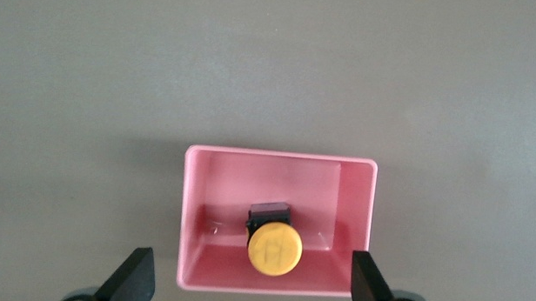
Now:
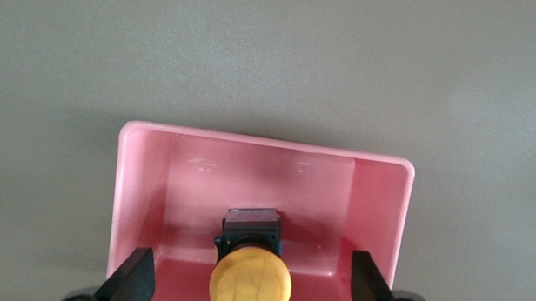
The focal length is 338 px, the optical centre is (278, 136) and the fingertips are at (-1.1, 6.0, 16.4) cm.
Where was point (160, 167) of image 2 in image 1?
[203, 176]
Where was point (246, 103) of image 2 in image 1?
[259, 126]
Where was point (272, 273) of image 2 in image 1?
[289, 238]
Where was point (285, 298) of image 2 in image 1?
[298, 253]
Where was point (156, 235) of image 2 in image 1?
[200, 227]
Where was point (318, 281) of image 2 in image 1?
[319, 253]
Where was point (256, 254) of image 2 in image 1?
[278, 226]
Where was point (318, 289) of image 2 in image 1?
[320, 258]
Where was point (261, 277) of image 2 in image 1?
[282, 241]
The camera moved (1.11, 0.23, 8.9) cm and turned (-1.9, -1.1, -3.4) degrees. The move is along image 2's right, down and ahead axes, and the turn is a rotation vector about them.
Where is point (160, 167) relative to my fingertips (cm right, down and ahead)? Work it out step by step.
In image 1: (203, 176)
Lens distortion: small
With the camera's turn undone = (203, 176) rotated by (1.9, 1.1, 3.4) degrees = (208, 160)
Shift in x = 208 - 160 = 48 px
Pixels from centre = 208 - 278 = -70 px
Depth = (focal length * move right - pixels from centre * move ahead) / shift = (338 * 1.11 - (-70) * 8.9) / 48 = (375.18 - (-623)) / 48 = 998.18 / 48 = 20.8 cm
Right of the camera = (x - centre x) * depth / focal length = (160 - 278) * 20.8 / 338 = -7.3 cm
Down from the camera = (y - centre y) * depth / focal length = (167 - 136) * 20.8 / 338 = 1.9 cm
From the fingertips = (right, down, depth) - fingertips = (-7.3, 1.9, 20.8) - (-1.1, 6.0, 16.4) = (-6.2, -4.1, 4.4) cm
Would the fingertips close on that exact spot? no
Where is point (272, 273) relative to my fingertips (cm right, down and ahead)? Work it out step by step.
In image 1: (289, 238)
Lens distortion: small
With the camera's turn undone = (289, 238) rotated by (1.9, 1.1, 3.4) degrees = (290, 227)
Shift in y = 227 - 273 = -46 px
Pixels from centre = 227 - 136 = 91 px
Depth = (focal length * move down - pixels from centre * move ahead) / shift = (338 * 0.23 - 91 * 8.9) / (-46) = (77.74 - 809.9) / (-46) = -732.16 / (-46) = 15.9 cm
Right of the camera = (x - centre x) * depth / focal length = (272 - 278) * 15.9 / 338 = -0.3 cm
Down from the camera = (y - centre y) * depth / focal length = (273 - 136) * 15.9 / 338 = 6.4 cm
From the fingertips = (right, down, depth) - fingertips = (-0.3, 6.4, 15.9) - (-1.1, 6.0, 16.4) = (0.8, 0.4, -0.5) cm
Would the fingertips close on that exact spot? yes
